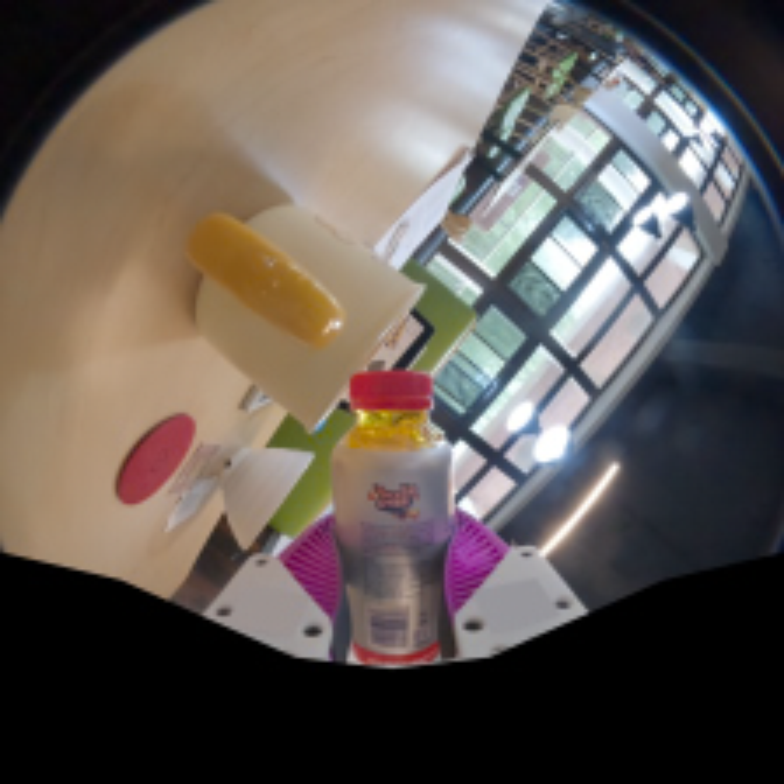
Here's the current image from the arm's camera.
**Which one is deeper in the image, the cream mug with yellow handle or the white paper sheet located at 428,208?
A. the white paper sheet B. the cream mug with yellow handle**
A. the white paper sheet

